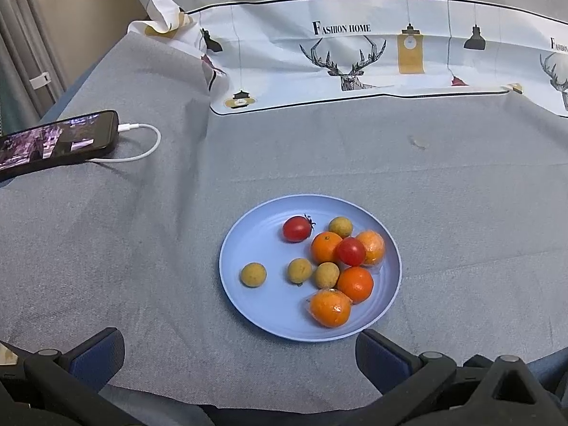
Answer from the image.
Should someone behind the camera, looking the same way, grab the phone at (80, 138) with their right or left hand if they want to reach across their body?
Answer: right
As a shutter curtain closes across the frame starting from the right, which is hidden last, the phone or the small red tomato at (349, 250)?
Answer: the phone
If the two vertical halves of the frame changed places, would the part of the grey cloth at (514, 192) be found to the left of the centre line?
Answer: yes
